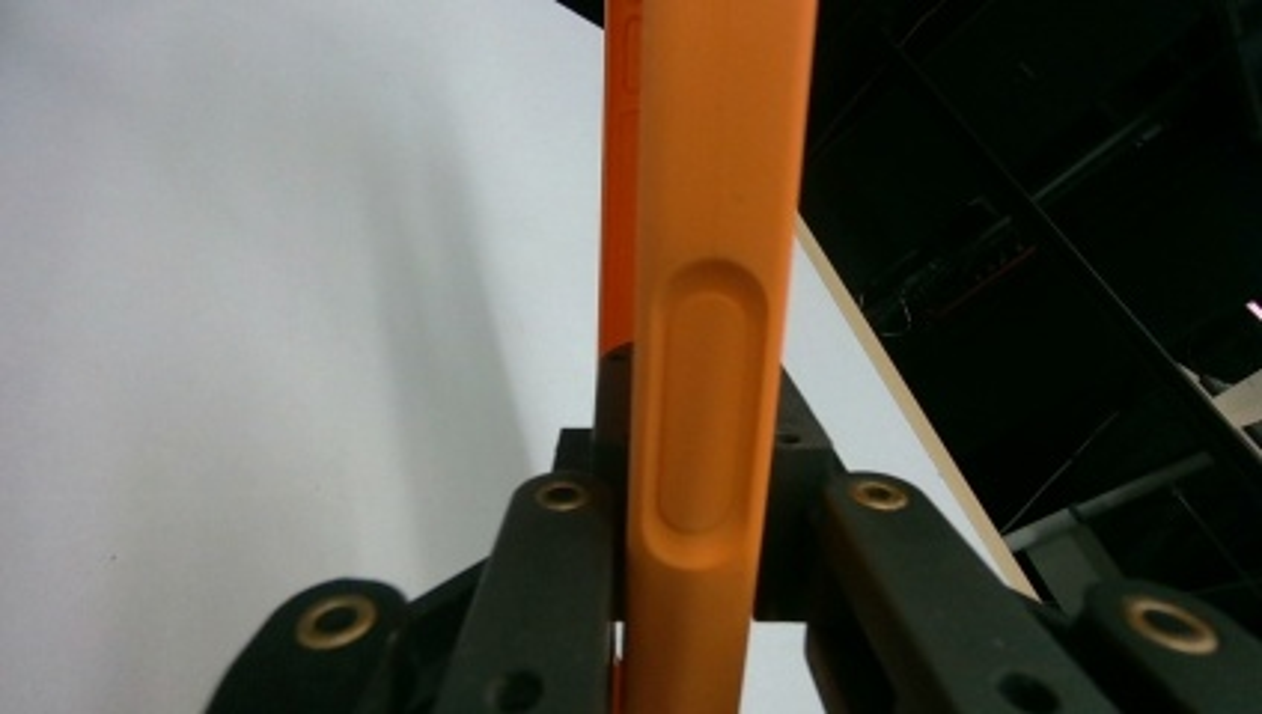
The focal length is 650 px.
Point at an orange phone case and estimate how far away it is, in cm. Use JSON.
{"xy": [724, 52], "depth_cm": 4.8}
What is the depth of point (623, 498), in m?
0.079
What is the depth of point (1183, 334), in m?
1.272
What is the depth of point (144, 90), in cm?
20.3
